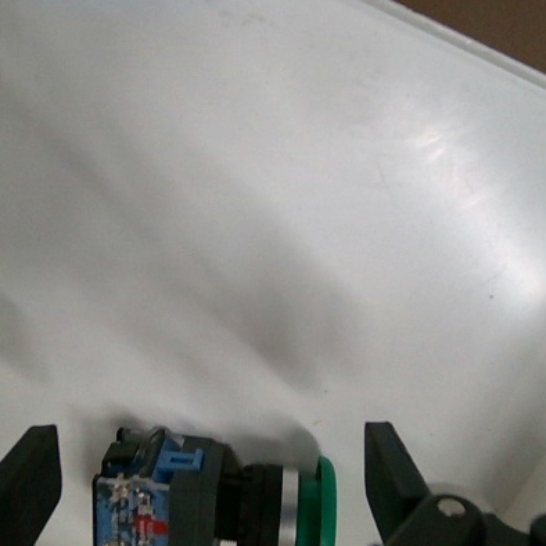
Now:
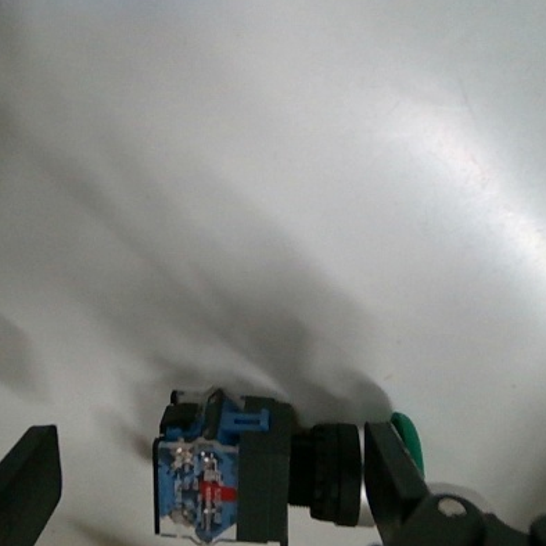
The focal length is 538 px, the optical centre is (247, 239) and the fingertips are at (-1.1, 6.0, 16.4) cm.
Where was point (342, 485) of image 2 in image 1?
[263, 523]
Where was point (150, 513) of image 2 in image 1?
[89, 543]
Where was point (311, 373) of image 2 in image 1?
[248, 415]
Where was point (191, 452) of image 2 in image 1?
[127, 488]
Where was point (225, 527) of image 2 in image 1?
out of view
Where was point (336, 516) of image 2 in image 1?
out of view
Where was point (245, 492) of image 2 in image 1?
[175, 527]
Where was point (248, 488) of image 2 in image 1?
[178, 523]
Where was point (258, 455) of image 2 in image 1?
[187, 493]
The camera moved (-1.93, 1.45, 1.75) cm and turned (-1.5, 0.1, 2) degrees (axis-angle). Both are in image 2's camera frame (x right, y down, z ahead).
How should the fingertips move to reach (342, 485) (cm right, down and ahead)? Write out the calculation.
Match in image 1: (263, 523)
Lens distortion: small
Without the rotation = (263, 523) rotated by (1.5, -0.1, -2) degrees = (271, 505)
Disparity in x = 271 - 342 = -71 px
Pixels from centre = 271 - 247 = 24 px
Depth = (focal length * move right - pixels from centre * move ahead) / disparity = (538 * (-1.93) - 24 * 1.75) / (-71) = (-1038.34 - 42) / (-71) = -1080.34 / (-71) = 15.2 cm
Right of the camera = (x - centre x) * depth / focal length = (342 - 247) * 15.2 / 538 = 2.7 cm
Down from the camera = (y - centre y) * depth / focal length = (485 - 239) * 15.2 / 538 = 7.0 cm
From the fingertips = (right, down, depth) - fingertips = (2.7, 7.0, 15.2) - (-1.1, 6.0, 16.4) = (3.8, 1.0, -1.2) cm
Would the fingertips close on that exact spot? maybe
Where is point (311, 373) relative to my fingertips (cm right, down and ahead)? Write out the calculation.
Match in image 1: (248, 415)
Lens distortion: small
Without the rotation = (248, 415) rotated by (1.5, -0.1, -2) degrees = (253, 399)
Disparity in x = 253 - 311 = -58 px
Pixels from centre = 253 - 247 = 6 px
Depth = (focal length * move right - pixels from centre * move ahead) / disparity = (538 * (-1.93) - 6 * 1.75) / (-58) = (-1038.34 - 10.5) / (-58) = -1048.84 / (-58) = 18.1 cm
Right of the camera = (x - centre x) * depth / focal length = (311 - 247) * 18.1 / 538 = 2.2 cm
Down from the camera = (y - centre y) * depth / focal length = (373 - 239) * 18.1 / 538 = 4.5 cm
From the fingertips = (right, down, depth) - fingertips = (2.2, 4.5, 18.1) - (-1.1, 6.0, 16.4) = (3.3, -1.5, 1.7) cm
Would the fingertips close on that exact spot? no
